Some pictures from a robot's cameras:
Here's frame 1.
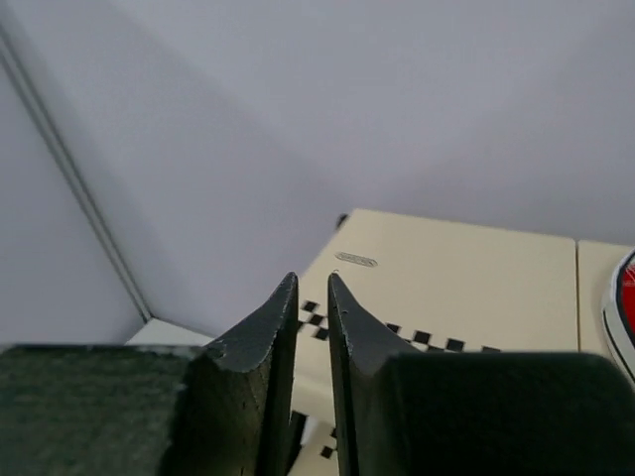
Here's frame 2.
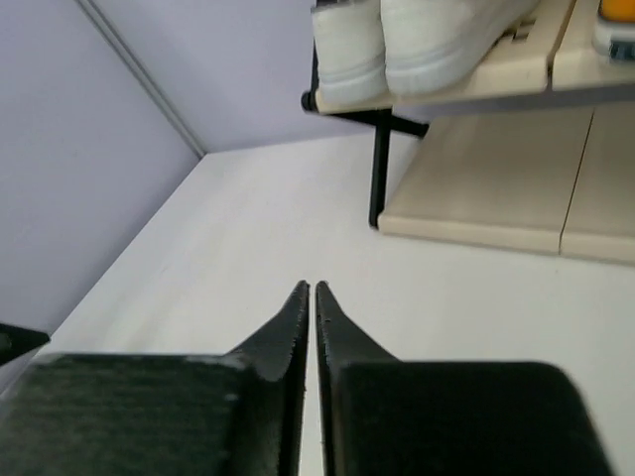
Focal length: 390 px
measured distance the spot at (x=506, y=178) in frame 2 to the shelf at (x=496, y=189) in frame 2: 21 millimeters.
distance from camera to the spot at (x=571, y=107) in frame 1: 379 millimeters.
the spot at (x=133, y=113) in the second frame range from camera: 935 millimeters.
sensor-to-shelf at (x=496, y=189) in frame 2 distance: 494 millimeters.
